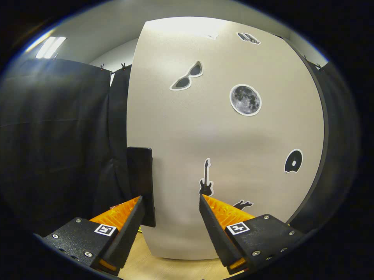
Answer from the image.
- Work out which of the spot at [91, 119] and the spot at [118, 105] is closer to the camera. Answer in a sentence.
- That's the spot at [91, 119].
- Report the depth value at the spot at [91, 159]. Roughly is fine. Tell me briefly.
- About 724 mm.
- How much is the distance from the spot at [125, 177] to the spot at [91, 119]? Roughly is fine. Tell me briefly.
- Around 606 mm.
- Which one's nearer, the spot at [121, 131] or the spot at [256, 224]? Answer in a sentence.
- The spot at [256, 224] is nearer the lens.
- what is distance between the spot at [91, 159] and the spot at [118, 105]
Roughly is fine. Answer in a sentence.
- The distance is about 538 mm.
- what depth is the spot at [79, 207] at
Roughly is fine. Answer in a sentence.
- That's 546 mm.
